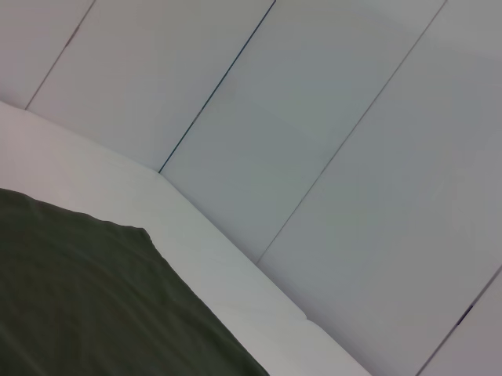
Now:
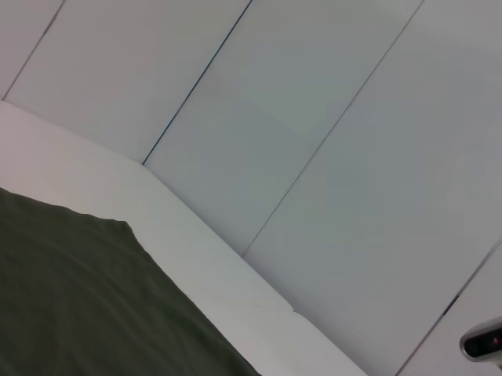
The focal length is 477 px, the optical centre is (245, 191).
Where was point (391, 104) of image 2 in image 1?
[406, 115]
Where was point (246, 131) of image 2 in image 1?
[261, 140]
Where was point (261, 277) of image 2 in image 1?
[275, 285]
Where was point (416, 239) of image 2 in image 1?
[430, 249]
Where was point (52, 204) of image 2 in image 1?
[74, 210]
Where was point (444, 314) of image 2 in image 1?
[458, 324]
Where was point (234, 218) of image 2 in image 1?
[249, 226]
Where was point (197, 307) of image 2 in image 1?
[212, 313]
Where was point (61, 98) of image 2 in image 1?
[82, 107]
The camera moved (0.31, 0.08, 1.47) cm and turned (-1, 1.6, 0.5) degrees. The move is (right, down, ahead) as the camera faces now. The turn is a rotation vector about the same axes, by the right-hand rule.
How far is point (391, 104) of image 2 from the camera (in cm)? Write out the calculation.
Same point in image 1: (406, 115)
Lens distortion: small
With the camera's turn undone = (406, 115) rotated by (1, -1.6, -0.5) degrees = (391, 106)
Disparity in y = 106 - 104 = 2 px, too small to triangulate
Depth by eye ≈ 98.2 cm
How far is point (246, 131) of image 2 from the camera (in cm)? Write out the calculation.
Same point in image 1: (261, 140)
Lens distortion: small
With the camera's turn undone = (261, 140) rotated by (1, -1.6, -0.5) degrees = (247, 132)
Disparity in x = 247 - 246 = 1 px, too small to triangulate
Depth by eye ≈ 114.3 cm
